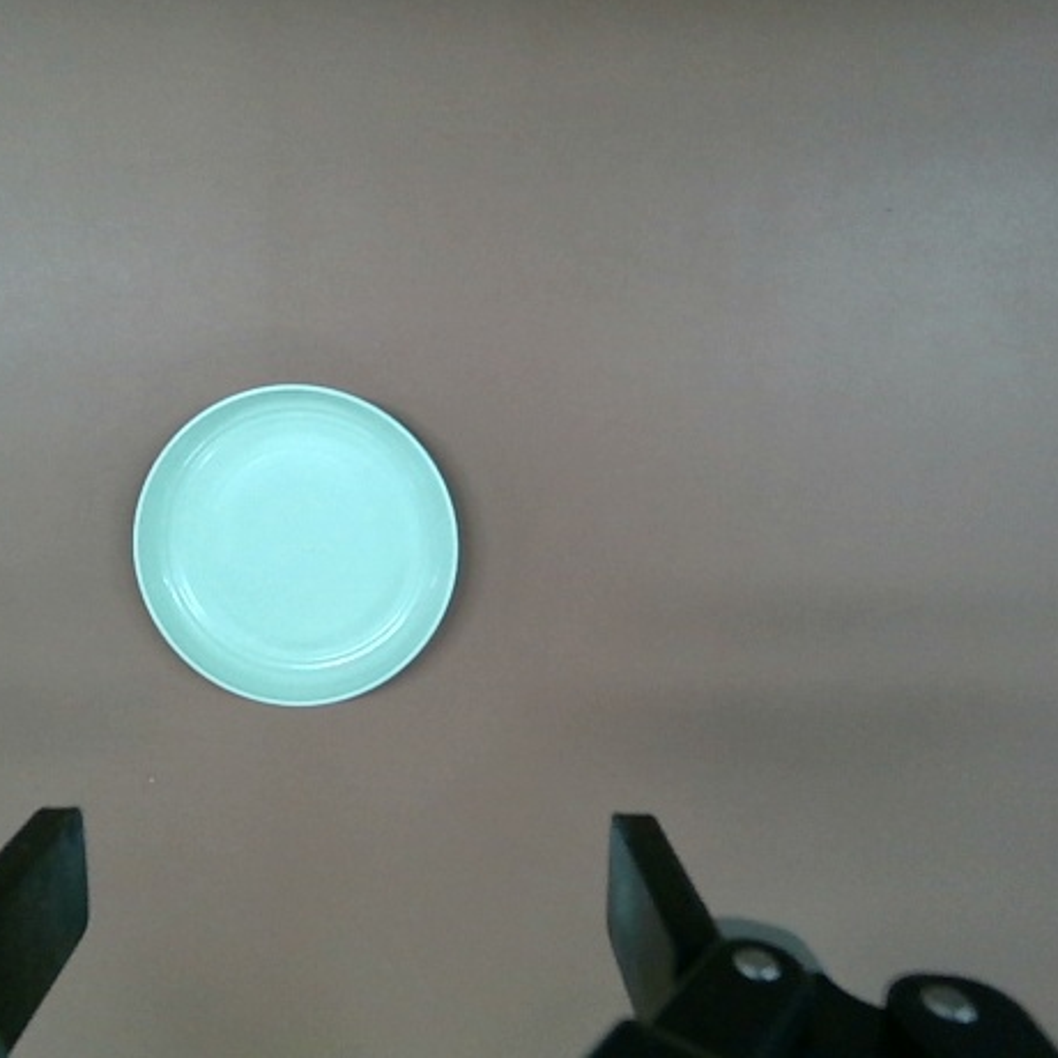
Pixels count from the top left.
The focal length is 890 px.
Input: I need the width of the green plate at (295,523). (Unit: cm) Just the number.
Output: 19.9
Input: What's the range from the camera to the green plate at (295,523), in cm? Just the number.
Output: 56.5
